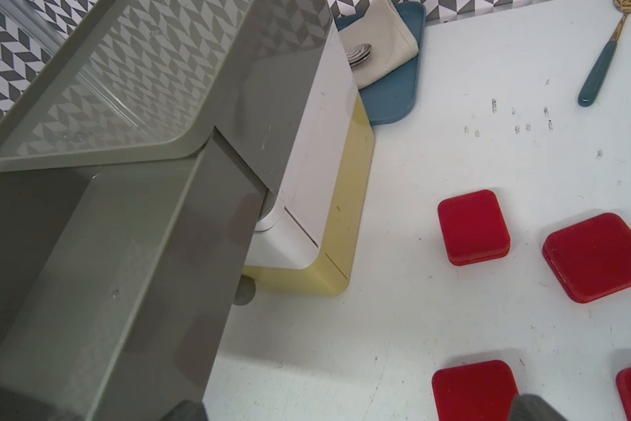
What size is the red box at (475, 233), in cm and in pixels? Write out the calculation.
Physical size ~ 6.1 cm
Edge pixels: (465, 194), (482, 260)
Size in pixels = sqrt((482 - 465)**2 + (260 - 194)**2) = 68 px
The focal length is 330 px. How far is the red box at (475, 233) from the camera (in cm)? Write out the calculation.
Depth = focal length * physical size / size in pixels = 330 * 6.1 / 68 = 29.6 cm
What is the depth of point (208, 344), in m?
0.160
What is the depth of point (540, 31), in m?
0.400
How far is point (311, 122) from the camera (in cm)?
24.7
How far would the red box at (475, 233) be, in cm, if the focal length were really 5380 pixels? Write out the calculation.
Depth = focal length * physical size / size in pixels = 5380 * 6.1 / 68 = 482.6 cm
